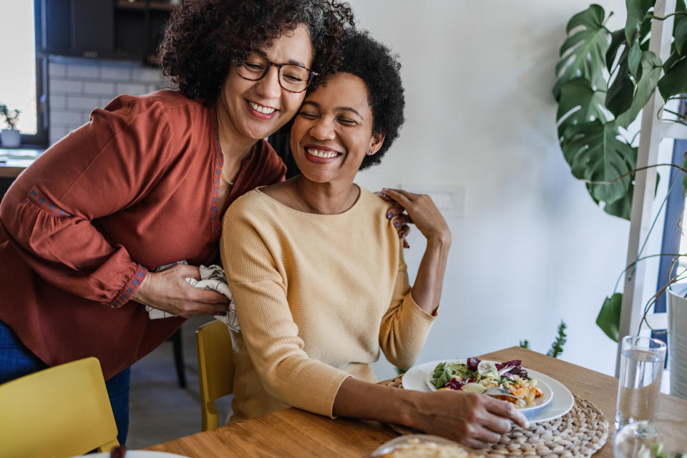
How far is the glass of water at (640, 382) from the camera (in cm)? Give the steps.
Endpoints: (644, 337), (637, 421)
Physical span ≈ 14.3 cm
Apparent span = √((644 − 637)² + (421 − 337)²) = 84 px
Focal length ≈ 600 px
Depth = focal length × physical span / apparent span = 600 × 14.3 / 84 = 102.1 cm
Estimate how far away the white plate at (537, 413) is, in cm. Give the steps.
Endpoints: (414, 365), (572, 408)
Physical span ≈ 30.6 cm
Apparent span = √((572 − 414)² + (408 − 365)²) = 164 px
Depth = focal length × physical span / apparent span = 600 × 30.6 / 164 = 112.0 cm
